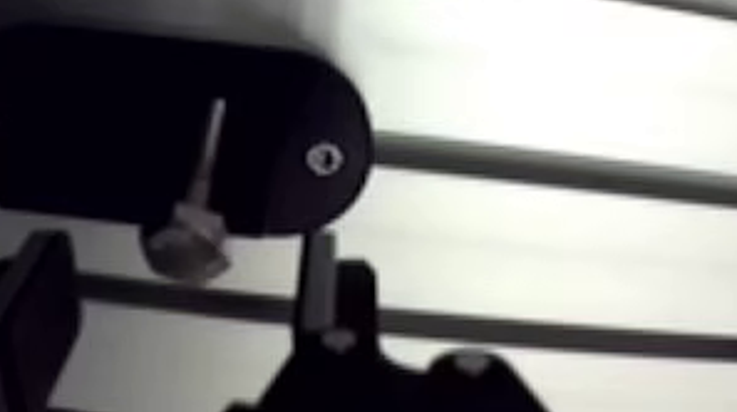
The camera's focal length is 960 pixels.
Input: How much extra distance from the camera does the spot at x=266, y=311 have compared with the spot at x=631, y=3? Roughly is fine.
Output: Approximately 4 centimeters
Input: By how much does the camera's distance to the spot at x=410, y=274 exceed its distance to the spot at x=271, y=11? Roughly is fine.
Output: Approximately 3 centimeters
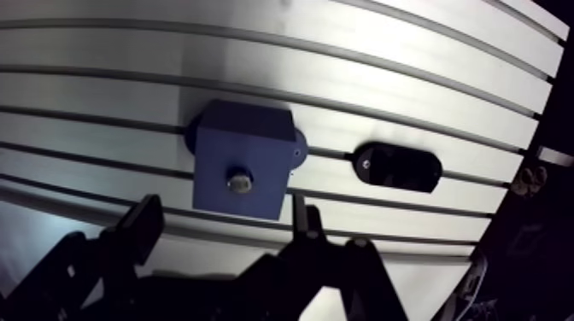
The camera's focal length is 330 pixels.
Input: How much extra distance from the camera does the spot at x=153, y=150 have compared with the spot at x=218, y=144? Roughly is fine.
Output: Approximately 8 centimeters
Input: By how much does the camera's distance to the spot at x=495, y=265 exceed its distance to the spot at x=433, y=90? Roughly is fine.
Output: Approximately 161 centimeters
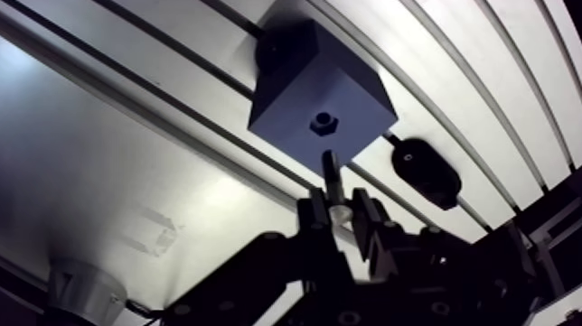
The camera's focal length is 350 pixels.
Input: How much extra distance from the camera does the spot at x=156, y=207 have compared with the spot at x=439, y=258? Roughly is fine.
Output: Approximately 25 centimeters
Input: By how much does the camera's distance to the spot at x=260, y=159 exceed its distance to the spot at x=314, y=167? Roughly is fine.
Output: Approximately 9 centimeters
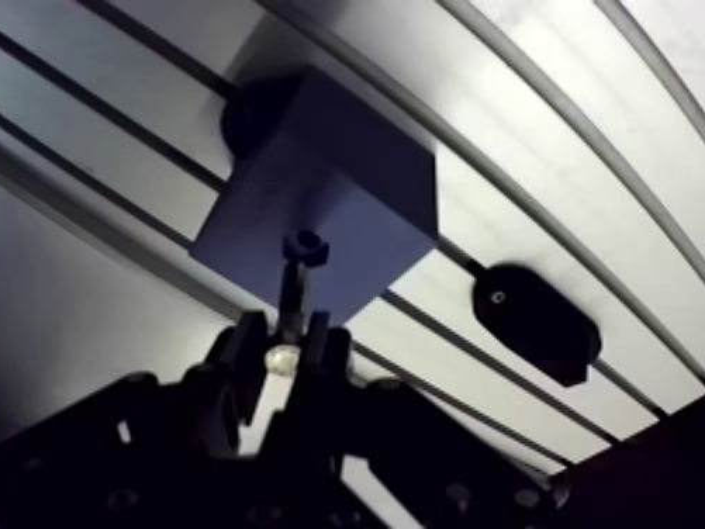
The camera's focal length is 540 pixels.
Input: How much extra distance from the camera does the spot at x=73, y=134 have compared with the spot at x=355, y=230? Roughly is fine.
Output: Approximately 6 centimeters
